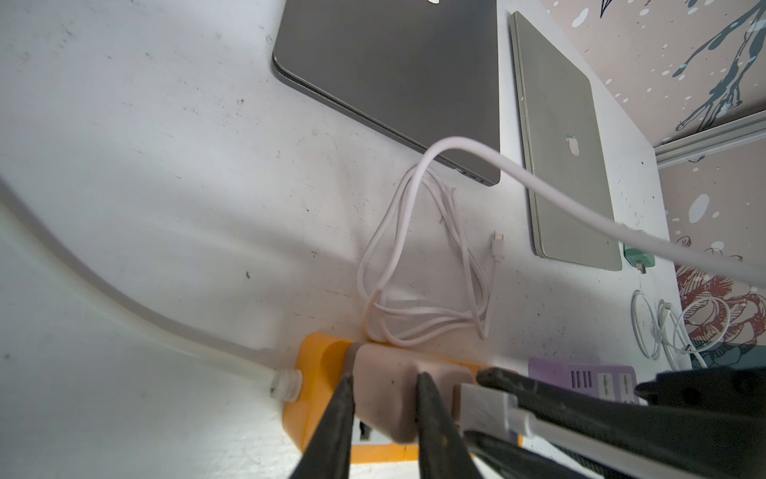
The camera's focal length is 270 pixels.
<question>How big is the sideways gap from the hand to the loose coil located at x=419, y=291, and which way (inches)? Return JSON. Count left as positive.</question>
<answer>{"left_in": -1.1}</answer>
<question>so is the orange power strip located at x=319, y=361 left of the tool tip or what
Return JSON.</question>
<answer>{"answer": true}</answer>
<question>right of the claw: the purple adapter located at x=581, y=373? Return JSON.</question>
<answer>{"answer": true}</answer>
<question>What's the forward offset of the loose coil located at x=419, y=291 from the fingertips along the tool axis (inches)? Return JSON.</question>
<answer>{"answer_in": 3.7}</answer>
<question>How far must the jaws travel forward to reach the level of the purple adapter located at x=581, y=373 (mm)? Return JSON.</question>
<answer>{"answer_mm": 98}</answer>
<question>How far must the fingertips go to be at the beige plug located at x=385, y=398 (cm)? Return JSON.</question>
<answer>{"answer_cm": 0.6}</answer>
